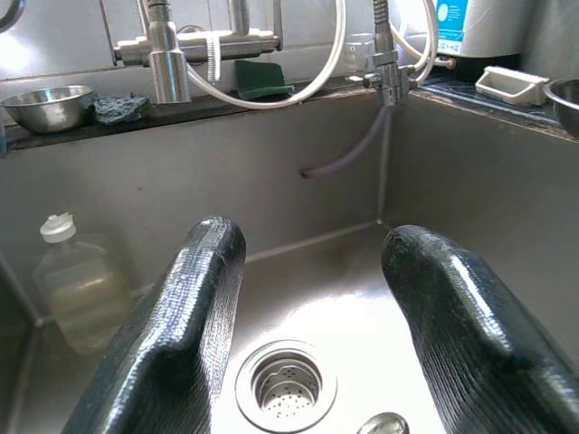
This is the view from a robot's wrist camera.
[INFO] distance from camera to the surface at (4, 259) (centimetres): 39.5
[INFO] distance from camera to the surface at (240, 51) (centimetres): 42.0
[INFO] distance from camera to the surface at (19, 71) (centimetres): 37.8
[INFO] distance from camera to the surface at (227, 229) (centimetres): 9.0
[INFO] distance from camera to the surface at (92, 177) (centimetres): 40.6
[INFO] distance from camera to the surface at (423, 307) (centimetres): 8.0
